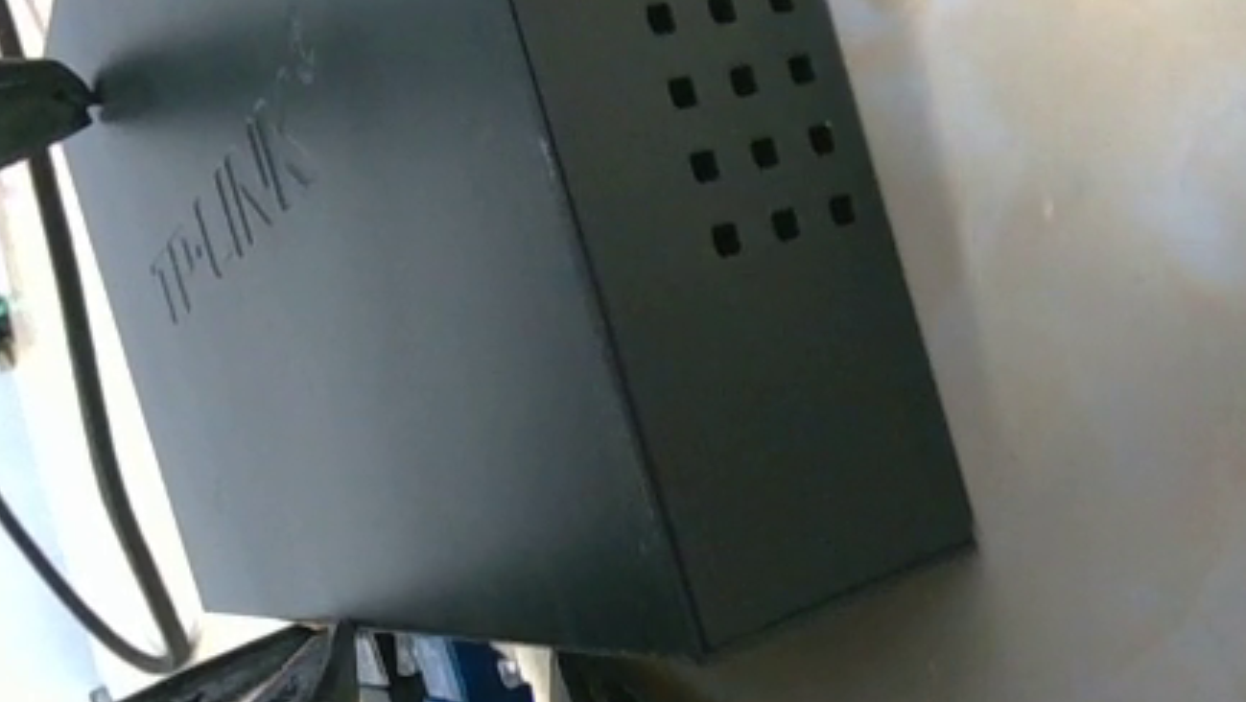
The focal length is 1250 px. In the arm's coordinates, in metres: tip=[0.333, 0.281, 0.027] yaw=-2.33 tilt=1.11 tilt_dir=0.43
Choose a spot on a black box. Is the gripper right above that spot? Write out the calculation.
Black box: at (484, 214)
Where the gripper would land: (456, 654)
Gap right in the image ~ 0.031 m
Gap up in the image ~ 0.064 m
Image right, in the arm's axes = (cos(yaw), sin(yaw)) = (cos(-2.33), sin(-2.33)) = (-0.688, -0.725)
Image up, in the arm's axes = (-sin(yaw), cos(yaw)) = (0.725, -0.688)
Move = gap right * image right + gap up * image up = 0.031 * (-0.688, -0.725) + 0.064 * (0.725, -0.688) = (0.025, -0.067) m
New position = tip + move = (0.333, 0.281) + (0.025, -0.067) = (0.358, 0.214) m
Length of the move = sqrt(0.025**2 + (-0.067)**2) = 0.072 m
Lined up (within 0.02 m)? 0.072 >= 0.02, so no
